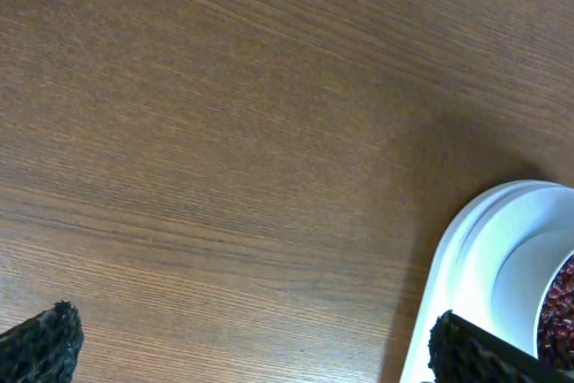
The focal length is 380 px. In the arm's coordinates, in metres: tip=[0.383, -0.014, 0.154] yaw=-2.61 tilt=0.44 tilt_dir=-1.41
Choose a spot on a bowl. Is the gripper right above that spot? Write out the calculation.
Bowl: pixel (521, 273)
Going straight down, the gripper lands at: (220, 237)
Gap right in the image ≈ 0.183 m
Gap up in the image ≈ -0.016 m
Image right, in the arm's axes = (cos(yaw), sin(yaw)) = (cos(-2.61), sin(-2.61)) = (-0.862, -0.507)
Image up, in the arm's axes = (-sin(yaw), cos(yaw)) = (0.507, -0.862)
Move = gap right × image right + gap up × image up = 0.183 × (-0.862, -0.507) + (-0.016) × (0.507, -0.862) = (-0.166, -0.079) m
New position = tip + move = (0.383, -0.014) + (-0.166, -0.079) = (0.217, -0.093) m
Length of the move = √((-0.166)² + (-0.079)²) = 0.184 m
Lined up (within 0.02 m)? 0.184 ≥ 0.02, so no
